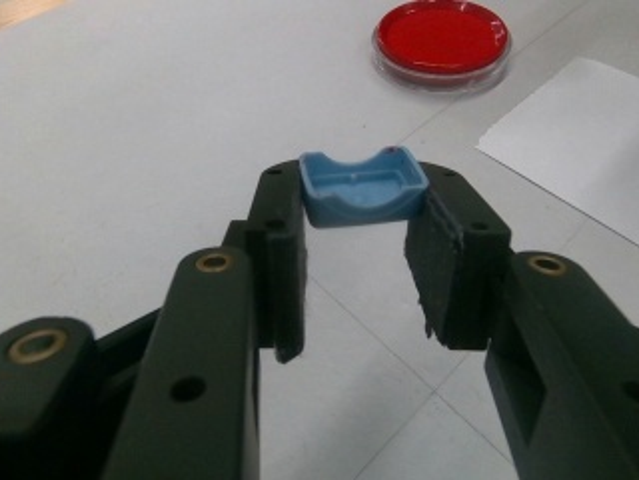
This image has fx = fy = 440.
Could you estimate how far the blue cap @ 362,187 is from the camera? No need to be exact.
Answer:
9 cm
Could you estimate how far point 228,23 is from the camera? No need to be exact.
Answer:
30 cm
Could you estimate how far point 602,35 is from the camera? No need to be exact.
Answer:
26 cm
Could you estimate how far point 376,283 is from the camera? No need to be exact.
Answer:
18 cm
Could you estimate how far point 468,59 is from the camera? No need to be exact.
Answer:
24 cm
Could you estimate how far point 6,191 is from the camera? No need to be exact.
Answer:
22 cm
